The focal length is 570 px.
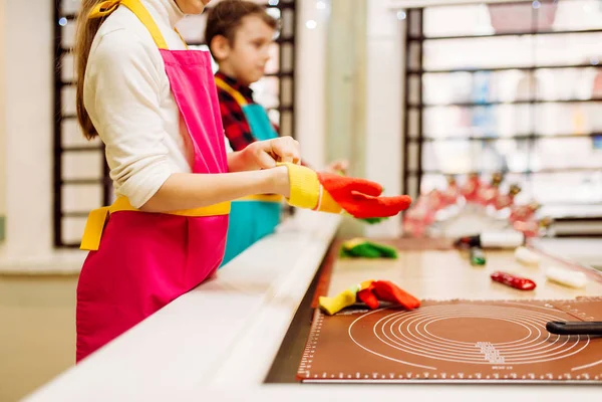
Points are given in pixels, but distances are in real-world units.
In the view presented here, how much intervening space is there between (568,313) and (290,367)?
481 mm

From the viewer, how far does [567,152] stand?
2740 millimetres

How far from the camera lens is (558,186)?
108 inches

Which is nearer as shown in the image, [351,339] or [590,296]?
[351,339]

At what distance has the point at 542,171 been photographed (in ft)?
8.96

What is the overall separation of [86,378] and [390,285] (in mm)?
519

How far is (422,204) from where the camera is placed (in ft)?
7.06

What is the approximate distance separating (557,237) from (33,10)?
104 inches

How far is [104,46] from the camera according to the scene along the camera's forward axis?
31.1 inches

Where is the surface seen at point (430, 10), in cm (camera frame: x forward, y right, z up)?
(282, 64, 93)

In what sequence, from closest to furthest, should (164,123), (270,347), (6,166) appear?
(270,347)
(164,123)
(6,166)

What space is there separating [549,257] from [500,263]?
5.6 inches

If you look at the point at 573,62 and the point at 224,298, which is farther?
the point at 573,62

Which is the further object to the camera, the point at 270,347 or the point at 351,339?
the point at 351,339

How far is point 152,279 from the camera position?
88 cm

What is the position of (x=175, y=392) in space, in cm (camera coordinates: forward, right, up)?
(44, -10, -15)

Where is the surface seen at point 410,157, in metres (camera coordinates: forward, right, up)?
(2.85, 0.54, 0.22)

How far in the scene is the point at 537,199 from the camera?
8.79 feet

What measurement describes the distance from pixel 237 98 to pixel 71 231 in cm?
164

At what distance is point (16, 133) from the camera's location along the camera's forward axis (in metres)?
2.65

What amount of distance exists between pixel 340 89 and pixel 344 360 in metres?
2.11

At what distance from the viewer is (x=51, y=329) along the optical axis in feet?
7.49

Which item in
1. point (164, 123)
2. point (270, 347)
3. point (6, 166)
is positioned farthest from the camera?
point (6, 166)
